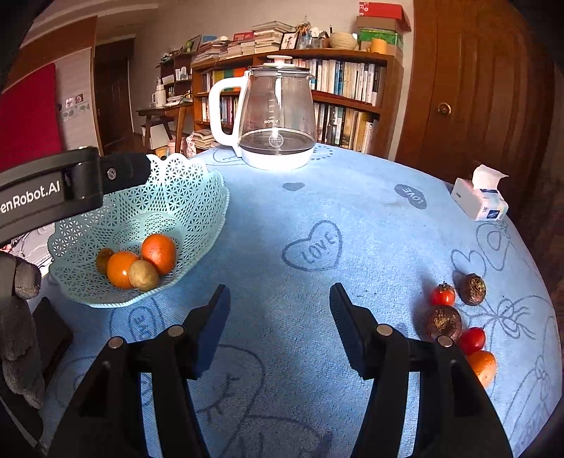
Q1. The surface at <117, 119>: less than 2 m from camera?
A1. No

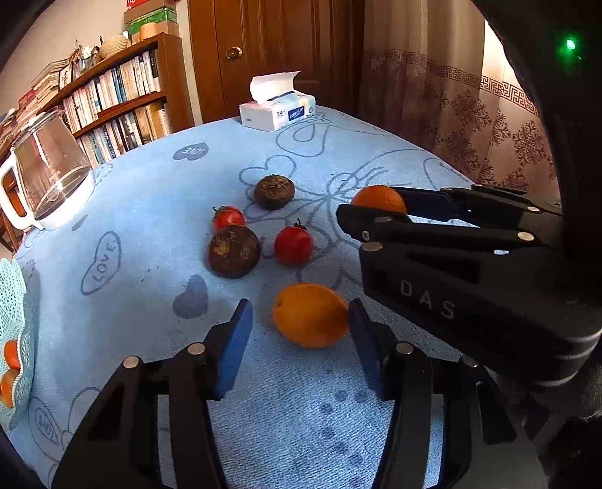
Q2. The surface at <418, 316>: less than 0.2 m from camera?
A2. Yes

